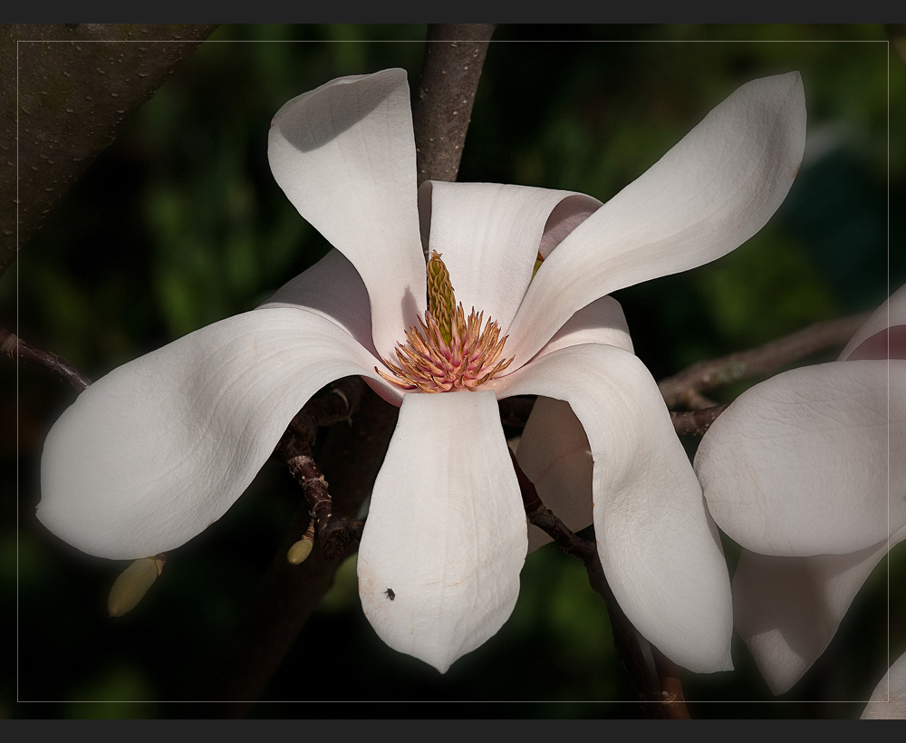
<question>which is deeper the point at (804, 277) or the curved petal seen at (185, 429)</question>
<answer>The point at (804, 277) lies farther out.</answer>
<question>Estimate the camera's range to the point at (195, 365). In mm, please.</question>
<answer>Its depth is about 236 mm.</answer>
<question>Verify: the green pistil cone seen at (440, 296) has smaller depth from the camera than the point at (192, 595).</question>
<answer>Yes</answer>
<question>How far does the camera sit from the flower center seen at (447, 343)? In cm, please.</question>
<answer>25.9 cm, roughly.</answer>
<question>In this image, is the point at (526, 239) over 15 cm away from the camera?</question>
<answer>Yes</answer>
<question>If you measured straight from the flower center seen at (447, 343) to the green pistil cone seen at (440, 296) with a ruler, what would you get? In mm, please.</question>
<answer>Approximately 11 mm.</answer>
